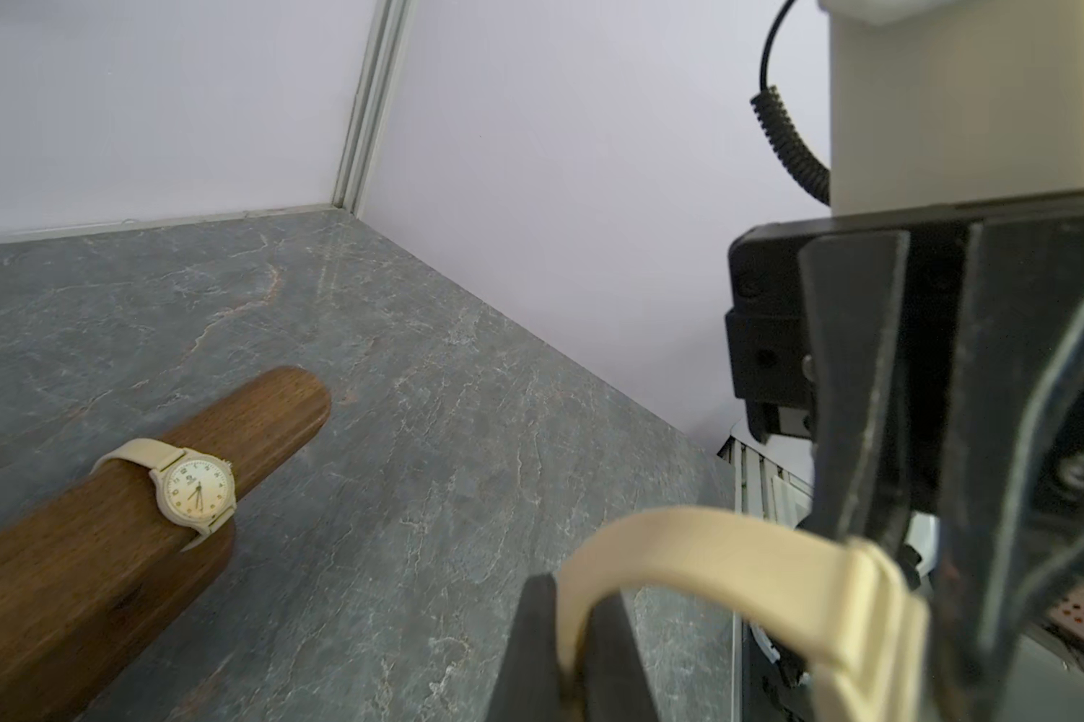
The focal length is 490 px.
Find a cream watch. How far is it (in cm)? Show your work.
Position in the image: (196, 492)
Edge pixels: (132, 440), (225, 522)
Apparent size = √((225 − 132)² + (522 − 440)²) = 124 px
Physical size ≈ 5.8 cm
Depth = focal length × physical size / apparent size = 490 × 5.8 / 124 = 22.9 cm
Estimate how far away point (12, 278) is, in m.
0.396
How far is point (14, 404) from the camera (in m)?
0.318
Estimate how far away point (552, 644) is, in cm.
7.4
